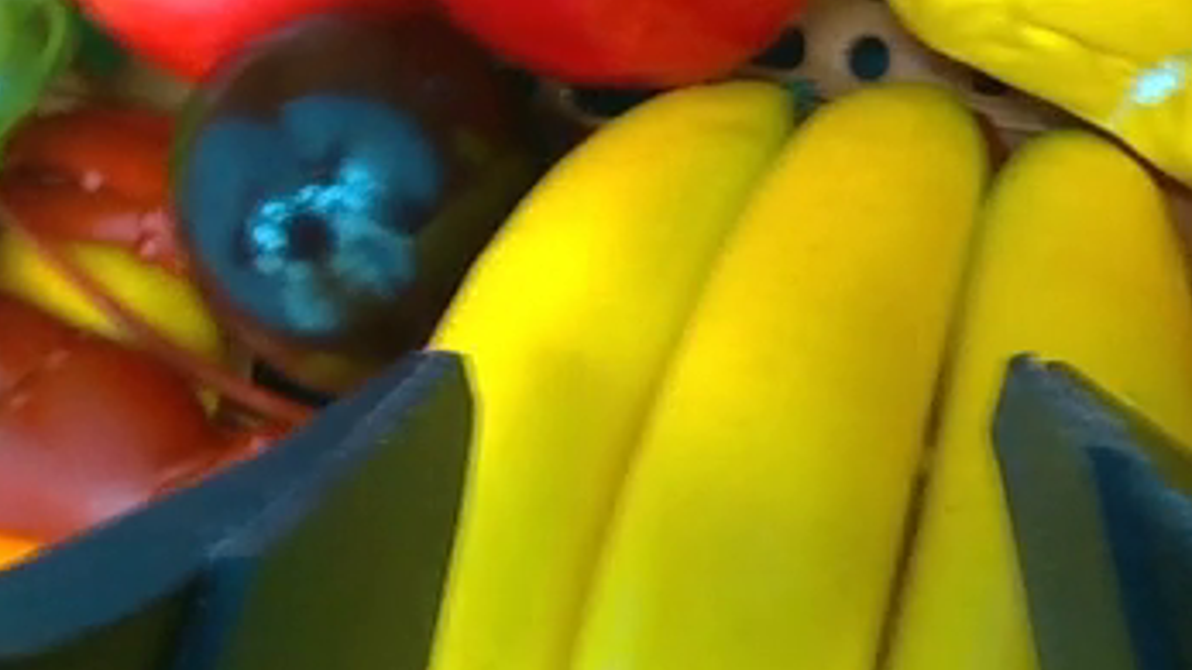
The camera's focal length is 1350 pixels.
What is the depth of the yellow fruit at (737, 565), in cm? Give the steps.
Physical span ≈ 3.6 cm
Endpoints: (609, 536), (887, 599)
Apparent span = √((887 − 609)² + (599 − 536)²) = 285 px
Depth = focal length × physical span / apparent span = 1350 × 3.6 / 285 = 17.1 cm
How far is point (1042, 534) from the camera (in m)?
0.14
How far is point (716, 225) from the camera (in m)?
0.19
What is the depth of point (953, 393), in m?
0.18
